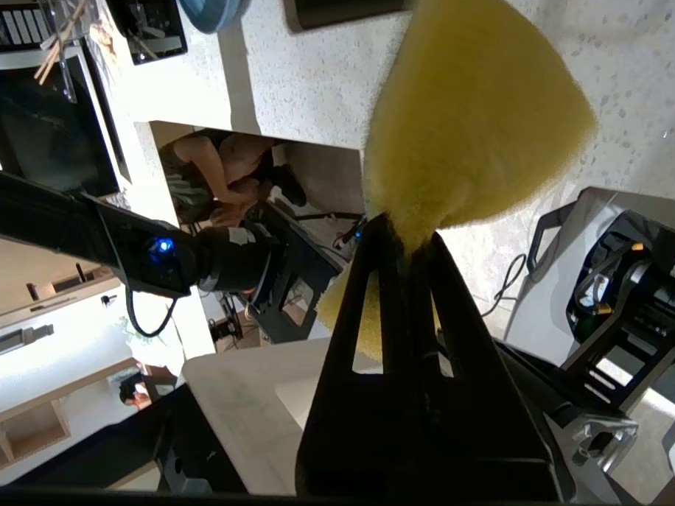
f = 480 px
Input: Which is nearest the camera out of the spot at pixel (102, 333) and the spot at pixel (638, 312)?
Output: the spot at pixel (638, 312)
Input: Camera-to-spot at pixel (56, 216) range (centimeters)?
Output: 45.7cm
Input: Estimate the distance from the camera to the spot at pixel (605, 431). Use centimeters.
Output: 57.3cm
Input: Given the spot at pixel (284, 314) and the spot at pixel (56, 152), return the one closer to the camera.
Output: the spot at pixel (284, 314)
